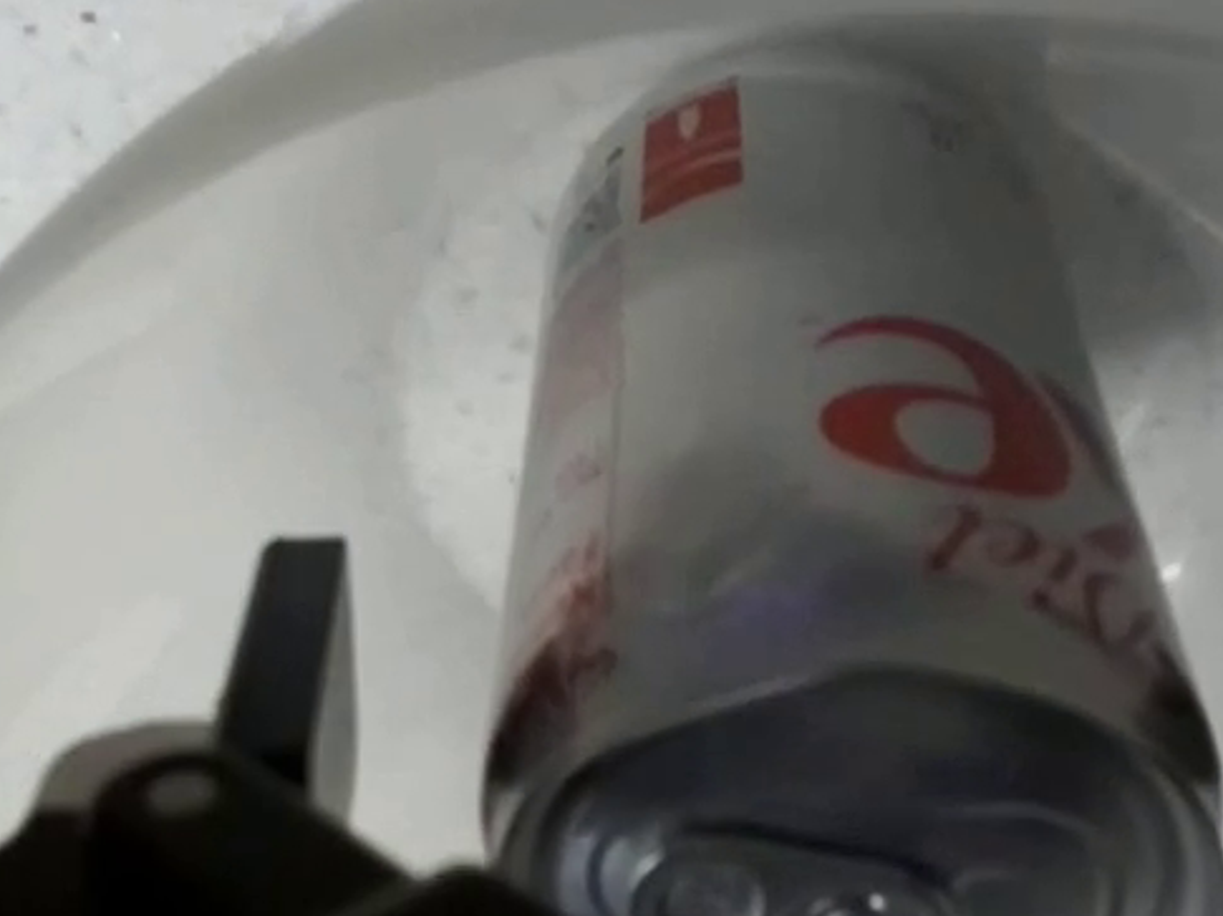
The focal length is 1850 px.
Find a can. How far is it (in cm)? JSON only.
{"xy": [848, 763], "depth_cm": 12.8}
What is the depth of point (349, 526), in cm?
25.1
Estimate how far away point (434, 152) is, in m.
0.220
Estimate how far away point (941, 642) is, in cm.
12.5
